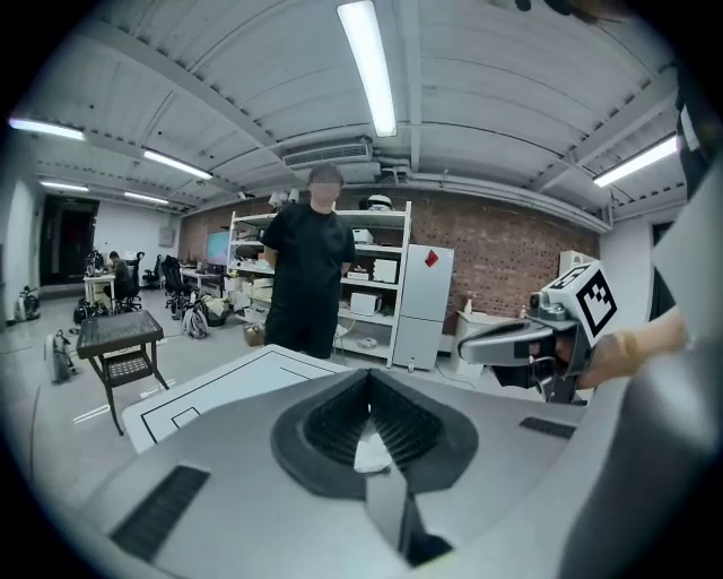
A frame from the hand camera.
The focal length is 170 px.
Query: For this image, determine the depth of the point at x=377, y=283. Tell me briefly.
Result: The point at x=377, y=283 sits 200cm from the camera.
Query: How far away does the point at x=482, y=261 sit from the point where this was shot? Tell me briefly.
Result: The point at x=482, y=261 has a depth from the camera of 226cm.
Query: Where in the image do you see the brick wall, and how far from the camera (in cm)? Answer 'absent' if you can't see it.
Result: x=508, y=243, 214cm
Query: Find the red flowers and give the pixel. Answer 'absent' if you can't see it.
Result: absent
